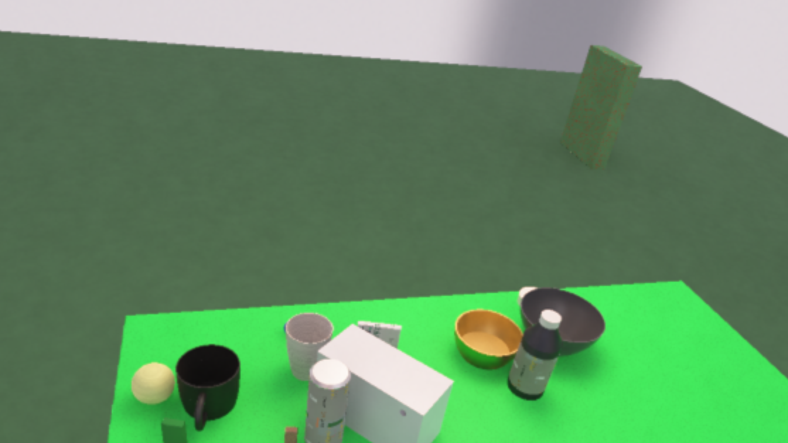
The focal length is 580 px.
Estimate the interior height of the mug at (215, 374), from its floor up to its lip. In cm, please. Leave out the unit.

7

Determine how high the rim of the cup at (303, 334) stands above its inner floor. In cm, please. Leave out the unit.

9

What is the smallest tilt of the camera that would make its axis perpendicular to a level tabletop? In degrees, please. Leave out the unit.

60

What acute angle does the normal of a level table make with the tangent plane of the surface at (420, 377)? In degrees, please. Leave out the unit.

90

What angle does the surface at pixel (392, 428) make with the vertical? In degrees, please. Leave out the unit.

0

